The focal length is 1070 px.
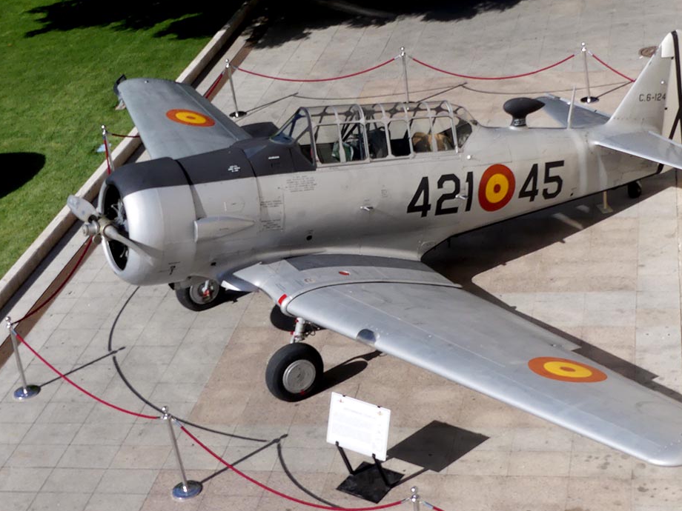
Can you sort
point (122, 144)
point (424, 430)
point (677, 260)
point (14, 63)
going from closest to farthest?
point (424, 430) → point (677, 260) → point (122, 144) → point (14, 63)

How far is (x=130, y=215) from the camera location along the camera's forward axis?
12736mm

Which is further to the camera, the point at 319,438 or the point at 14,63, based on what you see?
the point at 14,63

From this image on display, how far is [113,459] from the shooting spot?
12.4m

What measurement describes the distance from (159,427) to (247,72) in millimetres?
11286

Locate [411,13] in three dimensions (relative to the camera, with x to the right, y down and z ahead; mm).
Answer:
(1616, -5527, 24385)

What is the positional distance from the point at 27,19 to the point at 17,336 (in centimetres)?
1570

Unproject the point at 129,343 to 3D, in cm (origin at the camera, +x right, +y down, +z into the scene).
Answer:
(-284, 119, 1449)

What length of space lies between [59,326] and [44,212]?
3.92 metres

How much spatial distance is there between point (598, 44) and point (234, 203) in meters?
10.9

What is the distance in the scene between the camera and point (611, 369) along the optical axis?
11852 mm

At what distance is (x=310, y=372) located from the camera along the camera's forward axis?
504 inches

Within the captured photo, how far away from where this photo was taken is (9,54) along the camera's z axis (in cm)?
2572

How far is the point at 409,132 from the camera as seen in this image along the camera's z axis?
13826mm

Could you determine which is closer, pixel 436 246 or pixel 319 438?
pixel 319 438

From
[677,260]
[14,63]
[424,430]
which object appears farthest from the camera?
[14,63]

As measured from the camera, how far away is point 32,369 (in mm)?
14308

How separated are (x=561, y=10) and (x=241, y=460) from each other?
48.1 ft

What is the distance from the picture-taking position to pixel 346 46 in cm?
2320

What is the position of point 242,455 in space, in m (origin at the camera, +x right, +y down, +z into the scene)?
(-1.11, 2.25, 12.16)

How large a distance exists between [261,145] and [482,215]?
10.4 ft

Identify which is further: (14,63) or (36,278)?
(14,63)

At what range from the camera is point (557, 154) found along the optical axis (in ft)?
47.4
